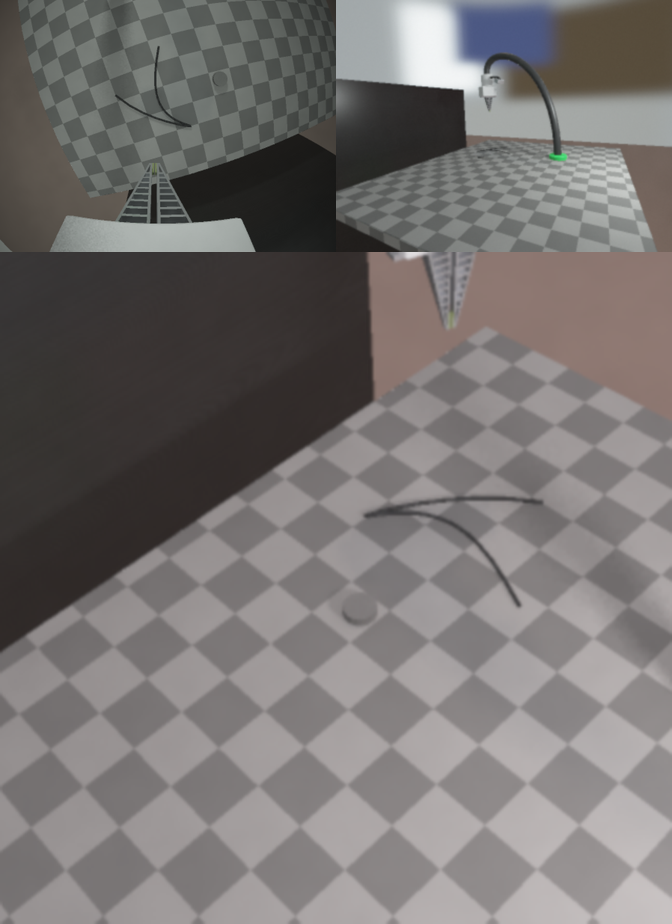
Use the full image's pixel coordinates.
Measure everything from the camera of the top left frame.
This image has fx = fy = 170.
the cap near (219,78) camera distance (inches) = 15.3
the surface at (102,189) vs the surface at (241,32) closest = surface at (241,32)
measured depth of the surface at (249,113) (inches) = 16.9
